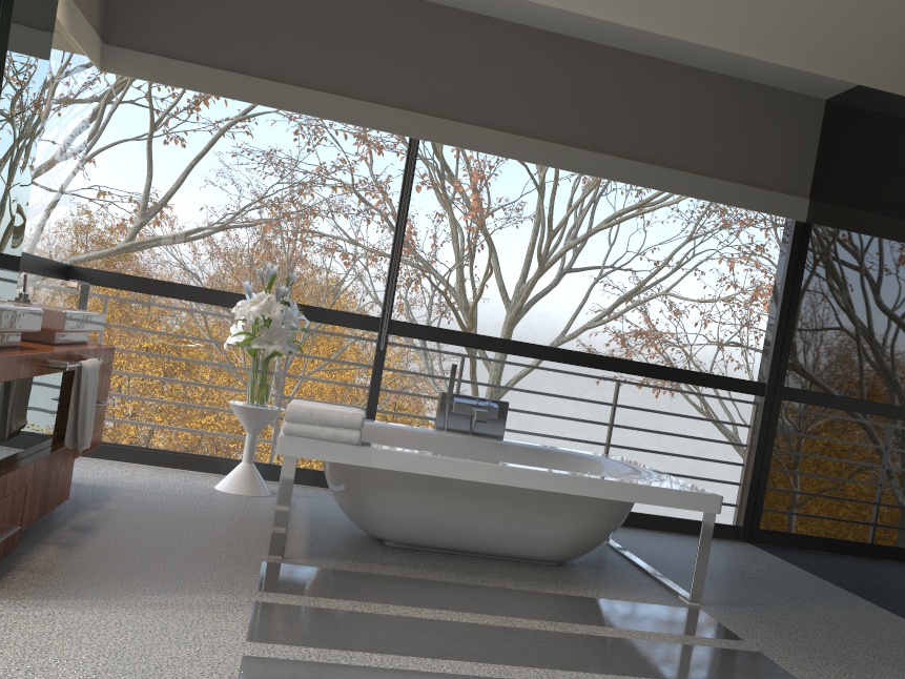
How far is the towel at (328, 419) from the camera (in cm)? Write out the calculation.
Edge pixels: (284, 416), (363, 427)
Actual size ~ 33.4 cm
Size in pixels = sqrt((363 - 284)**2 + (427 - 416)**2) = 80 px
Focal length ~ 930 px
Depth = focal length * actual size / size in pixels = 930 * 33.4 / 80 = 388.3 cm
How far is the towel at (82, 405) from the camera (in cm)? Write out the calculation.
Edge pixels: (92, 357), (79, 452)
Actual size ~ 37.7 cm
Size in pixels = sqrt((92 - 79)**2 + (452 - 357)**2) = 96 px
Depth = focal length * actual size / size in pixels = 930 * 37.7 / 96 = 365.2 cm
